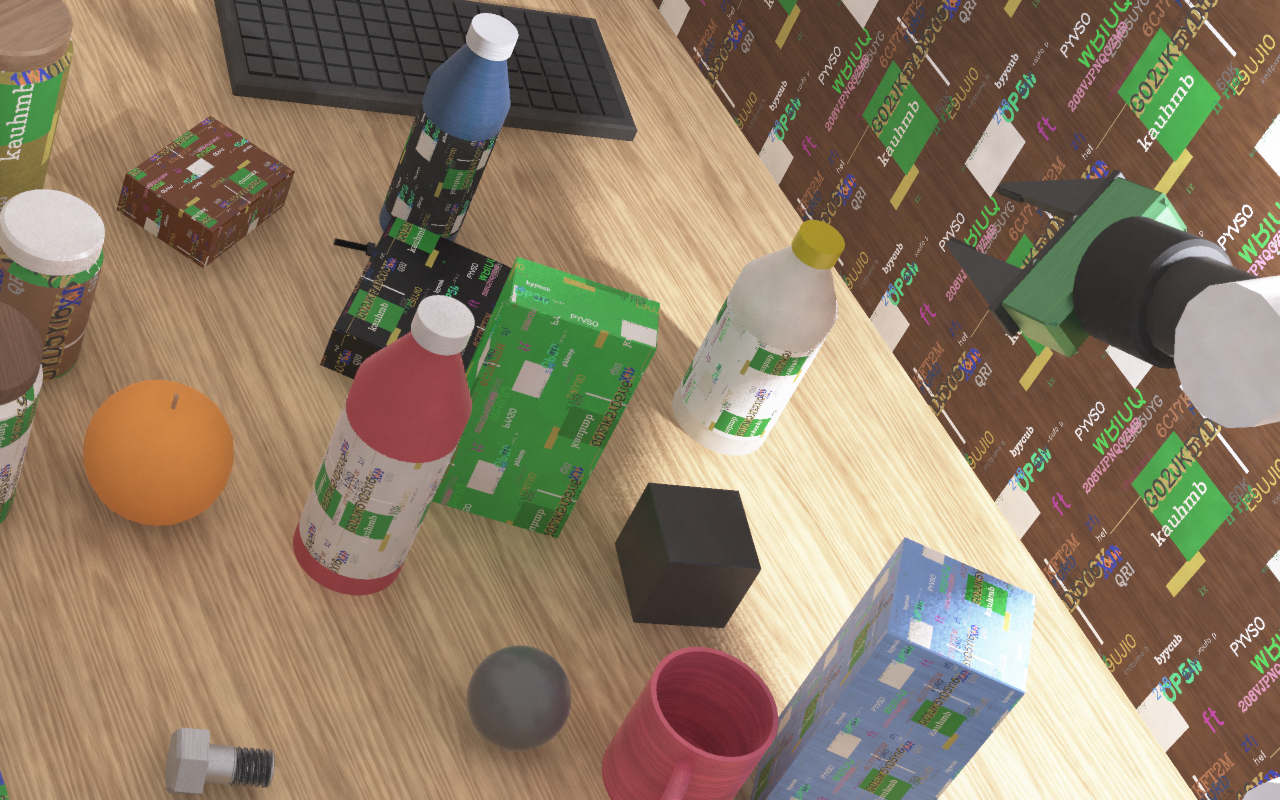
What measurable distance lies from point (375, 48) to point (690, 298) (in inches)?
11.38

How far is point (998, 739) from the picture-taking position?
1277mm

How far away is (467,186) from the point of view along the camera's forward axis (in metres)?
1.355

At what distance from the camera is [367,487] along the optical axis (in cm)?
111.2

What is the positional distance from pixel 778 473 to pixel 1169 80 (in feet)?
1.142

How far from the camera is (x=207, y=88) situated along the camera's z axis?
4.674ft

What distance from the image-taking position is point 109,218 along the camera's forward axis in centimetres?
130.6

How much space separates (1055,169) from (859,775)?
0.446m

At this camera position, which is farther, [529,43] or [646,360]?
[529,43]

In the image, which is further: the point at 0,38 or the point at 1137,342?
the point at 0,38

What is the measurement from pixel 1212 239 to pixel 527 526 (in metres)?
0.441

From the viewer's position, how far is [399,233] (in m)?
1.344

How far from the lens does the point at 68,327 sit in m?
1.166

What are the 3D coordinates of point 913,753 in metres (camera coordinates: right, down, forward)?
(0.142, 0.183, 1.087)

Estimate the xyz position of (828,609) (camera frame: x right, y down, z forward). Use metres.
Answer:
(0.117, 0.130, 1.300)

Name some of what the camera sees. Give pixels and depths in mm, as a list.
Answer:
- box (904, 686): 1057 mm

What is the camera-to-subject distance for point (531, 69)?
60.80 inches

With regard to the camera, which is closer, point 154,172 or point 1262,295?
point 1262,295
